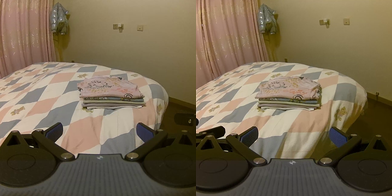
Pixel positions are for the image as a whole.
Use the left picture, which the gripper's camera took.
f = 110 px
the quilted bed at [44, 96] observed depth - 21.7 inches
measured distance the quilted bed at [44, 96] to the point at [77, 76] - 11.0 inches
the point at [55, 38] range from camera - 72.8 inches
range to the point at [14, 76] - 37.7 inches
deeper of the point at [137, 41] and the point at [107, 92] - The point at [137, 41]
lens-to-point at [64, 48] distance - 83.3 inches
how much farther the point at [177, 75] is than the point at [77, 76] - 24.6 inches
